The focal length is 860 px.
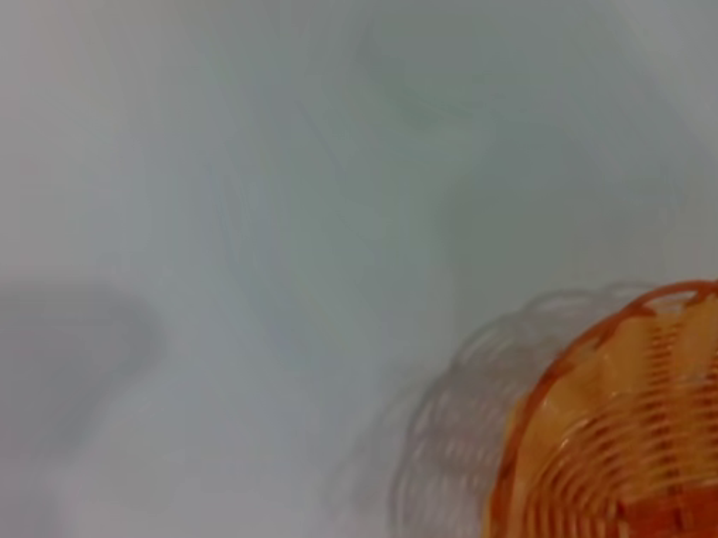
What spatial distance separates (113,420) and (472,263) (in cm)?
13.1

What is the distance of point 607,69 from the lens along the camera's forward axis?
347 mm

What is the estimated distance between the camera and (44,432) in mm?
248

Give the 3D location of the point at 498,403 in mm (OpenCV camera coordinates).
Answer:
(47, 45, 292)

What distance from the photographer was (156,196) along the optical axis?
0.276 meters

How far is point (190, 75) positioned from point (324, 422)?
0.406 ft

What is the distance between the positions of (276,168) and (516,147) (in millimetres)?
93

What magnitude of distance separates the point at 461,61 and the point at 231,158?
0.098m

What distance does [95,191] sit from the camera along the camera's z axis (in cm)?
27.2

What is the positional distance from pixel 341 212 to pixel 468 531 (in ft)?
0.368

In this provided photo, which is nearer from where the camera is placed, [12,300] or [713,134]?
[12,300]

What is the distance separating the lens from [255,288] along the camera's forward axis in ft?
0.917

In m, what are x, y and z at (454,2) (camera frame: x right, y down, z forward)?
(0.036, -0.102, 0.327)

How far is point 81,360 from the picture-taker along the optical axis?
256mm

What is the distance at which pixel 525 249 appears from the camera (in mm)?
313

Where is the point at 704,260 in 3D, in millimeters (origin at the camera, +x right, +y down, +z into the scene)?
(132, -3, 330)

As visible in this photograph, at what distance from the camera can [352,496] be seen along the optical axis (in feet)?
0.883

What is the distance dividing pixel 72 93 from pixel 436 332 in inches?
5.60

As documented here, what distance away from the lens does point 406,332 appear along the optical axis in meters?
0.291
